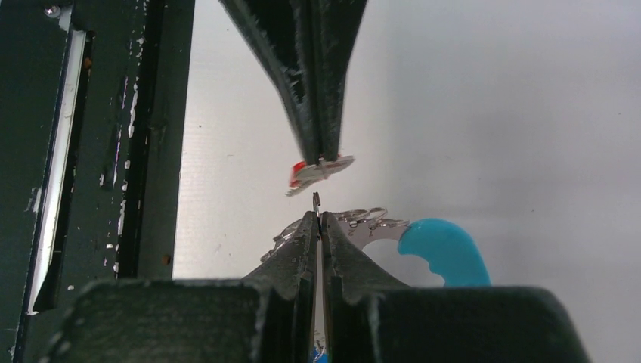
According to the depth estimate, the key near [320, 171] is 0.13 metres from the camera.
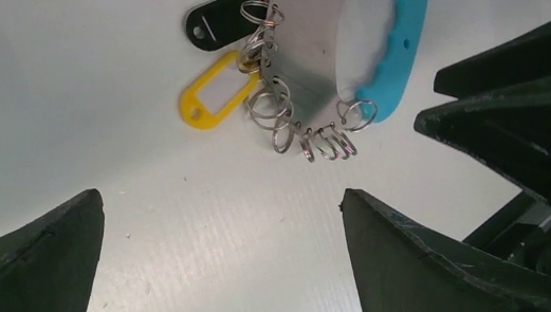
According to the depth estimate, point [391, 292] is 0.11 metres from the camera.
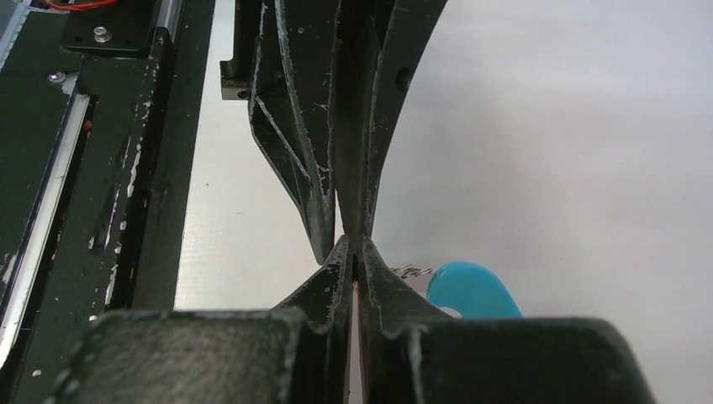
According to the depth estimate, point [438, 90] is 0.37 metres from the camera.
